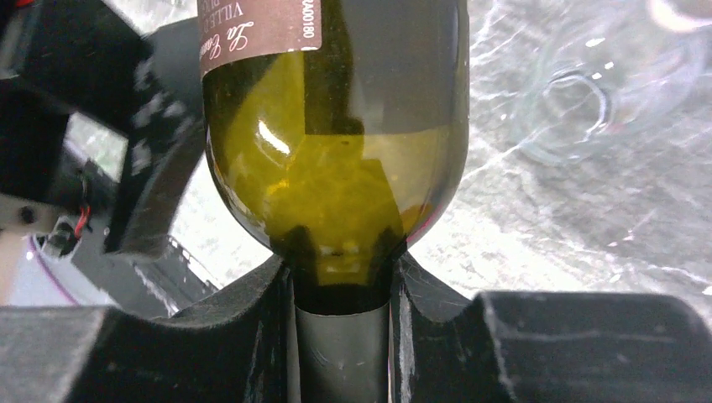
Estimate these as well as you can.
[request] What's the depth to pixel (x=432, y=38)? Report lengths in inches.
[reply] 3.8 inches
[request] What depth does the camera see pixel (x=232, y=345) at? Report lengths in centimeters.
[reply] 6.2 centimeters
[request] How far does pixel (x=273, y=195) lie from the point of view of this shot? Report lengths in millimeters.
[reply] 97 millimeters
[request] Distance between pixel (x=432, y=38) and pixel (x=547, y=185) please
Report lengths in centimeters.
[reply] 31.4 centimeters
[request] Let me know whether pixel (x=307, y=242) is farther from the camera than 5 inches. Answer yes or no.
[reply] no
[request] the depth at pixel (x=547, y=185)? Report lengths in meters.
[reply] 0.361 meters
